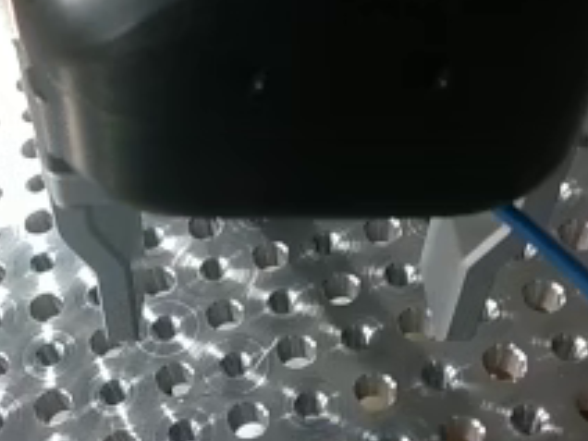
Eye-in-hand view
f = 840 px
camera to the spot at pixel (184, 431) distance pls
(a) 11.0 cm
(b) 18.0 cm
(b)
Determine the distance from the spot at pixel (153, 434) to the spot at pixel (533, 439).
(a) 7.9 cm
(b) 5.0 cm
(a)
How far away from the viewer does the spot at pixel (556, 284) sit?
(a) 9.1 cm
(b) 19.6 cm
(b)
